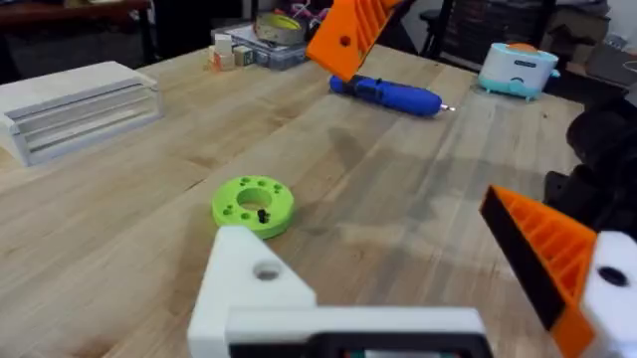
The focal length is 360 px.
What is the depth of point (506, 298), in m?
0.35
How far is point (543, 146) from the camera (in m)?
0.62
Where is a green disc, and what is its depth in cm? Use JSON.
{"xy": [253, 193], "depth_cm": 41.1}
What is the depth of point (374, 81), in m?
0.66
